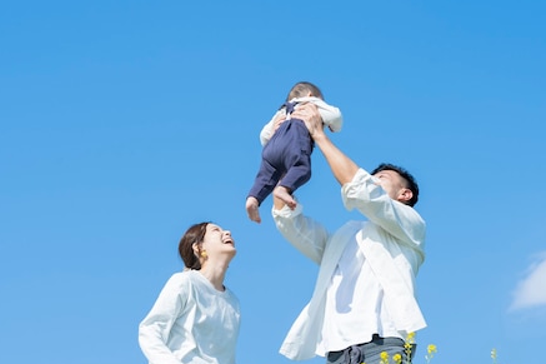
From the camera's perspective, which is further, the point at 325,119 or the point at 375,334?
the point at 325,119

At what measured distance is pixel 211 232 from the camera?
6.28 m

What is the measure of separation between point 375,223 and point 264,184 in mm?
992

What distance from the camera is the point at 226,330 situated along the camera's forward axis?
599 centimetres

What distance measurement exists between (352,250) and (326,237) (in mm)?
310

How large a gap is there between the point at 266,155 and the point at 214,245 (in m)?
0.75

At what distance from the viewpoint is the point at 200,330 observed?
231 inches

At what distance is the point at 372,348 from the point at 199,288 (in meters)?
1.11

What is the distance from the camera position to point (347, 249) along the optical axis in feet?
19.4

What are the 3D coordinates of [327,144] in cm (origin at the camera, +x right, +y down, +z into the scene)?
(32, -22, 608)

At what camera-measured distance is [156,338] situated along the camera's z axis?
5653mm

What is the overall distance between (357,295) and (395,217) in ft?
1.59

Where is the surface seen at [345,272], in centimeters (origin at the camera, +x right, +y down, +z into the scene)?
(41, 51, 581)

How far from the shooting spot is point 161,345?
5.62m

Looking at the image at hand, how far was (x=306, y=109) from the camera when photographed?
667 cm

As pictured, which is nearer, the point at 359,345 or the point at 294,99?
the point at 359,345

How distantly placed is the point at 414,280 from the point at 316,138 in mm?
1091

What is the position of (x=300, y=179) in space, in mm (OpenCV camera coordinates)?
(167, -15, 6273)

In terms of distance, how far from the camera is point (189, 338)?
5.80 metres

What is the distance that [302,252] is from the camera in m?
6.09
